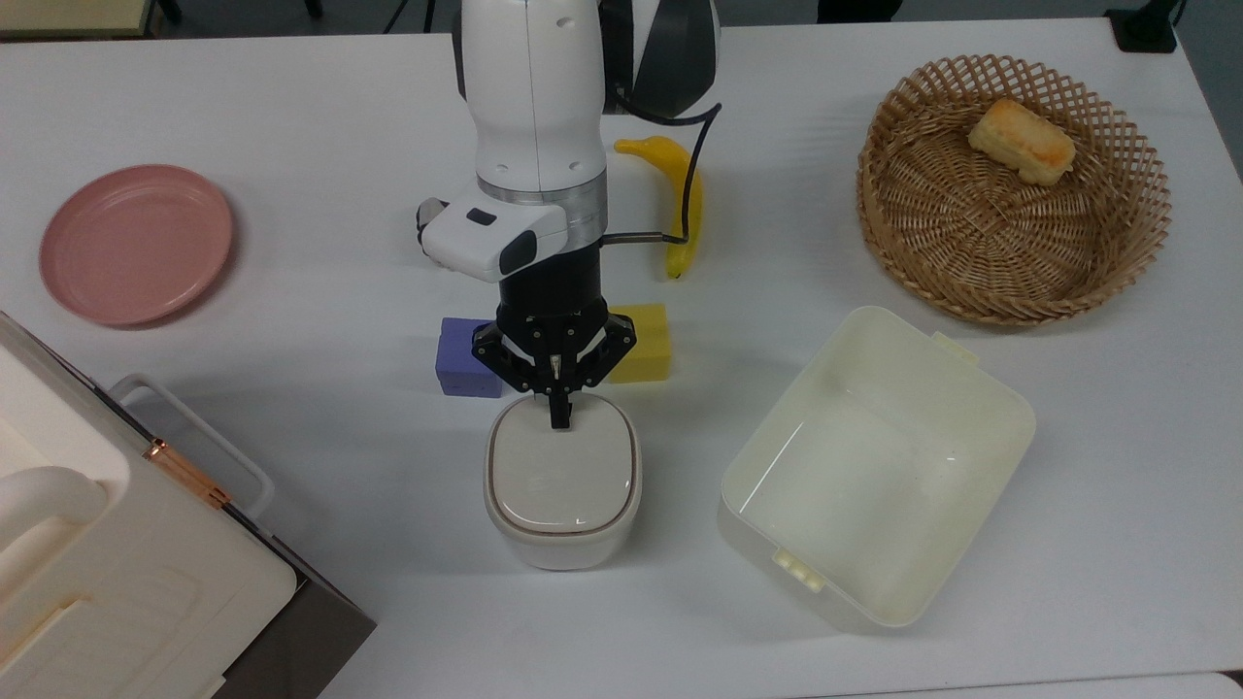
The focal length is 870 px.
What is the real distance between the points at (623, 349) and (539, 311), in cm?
8.8
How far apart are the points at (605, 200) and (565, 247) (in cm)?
4.5
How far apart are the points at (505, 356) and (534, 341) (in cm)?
3.7
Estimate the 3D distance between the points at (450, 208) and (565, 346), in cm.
14.2
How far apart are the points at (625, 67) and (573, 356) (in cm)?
21.2
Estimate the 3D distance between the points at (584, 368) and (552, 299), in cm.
10.0
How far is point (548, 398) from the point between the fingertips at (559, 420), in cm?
3.3
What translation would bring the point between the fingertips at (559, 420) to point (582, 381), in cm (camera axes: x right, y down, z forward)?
2.0, -3.4, -3.8
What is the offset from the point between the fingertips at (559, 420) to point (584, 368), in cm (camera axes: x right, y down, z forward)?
2.1, -4.4, -3.1
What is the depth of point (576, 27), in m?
0.496
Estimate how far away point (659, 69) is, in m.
0.583
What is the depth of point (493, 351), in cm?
65.4
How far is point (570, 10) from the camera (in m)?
0.490
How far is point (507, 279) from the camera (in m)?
0.603
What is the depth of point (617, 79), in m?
0.590
